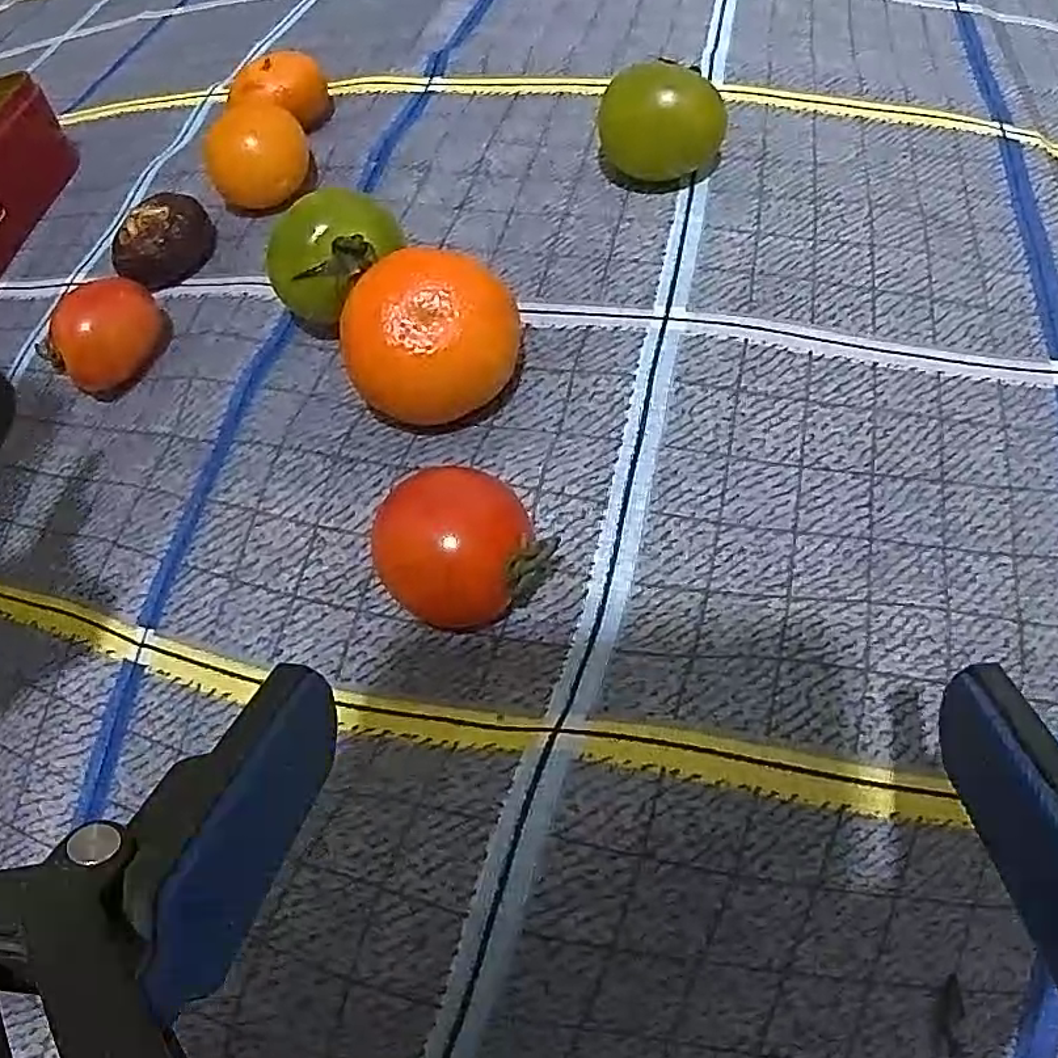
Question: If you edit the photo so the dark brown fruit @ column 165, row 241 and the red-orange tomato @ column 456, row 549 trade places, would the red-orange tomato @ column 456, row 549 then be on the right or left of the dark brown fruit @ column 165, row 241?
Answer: left

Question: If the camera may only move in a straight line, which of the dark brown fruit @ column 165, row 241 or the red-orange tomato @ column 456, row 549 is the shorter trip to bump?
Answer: the red-orange tomato

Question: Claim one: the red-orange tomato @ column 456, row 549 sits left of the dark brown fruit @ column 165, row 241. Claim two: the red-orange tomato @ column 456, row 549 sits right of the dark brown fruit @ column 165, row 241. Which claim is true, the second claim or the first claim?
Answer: the second claim

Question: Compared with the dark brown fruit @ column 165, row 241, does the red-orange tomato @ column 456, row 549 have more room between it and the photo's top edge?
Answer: yes

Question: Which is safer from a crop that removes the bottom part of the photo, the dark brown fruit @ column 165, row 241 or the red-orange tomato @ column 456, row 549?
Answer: the dark brown fruit

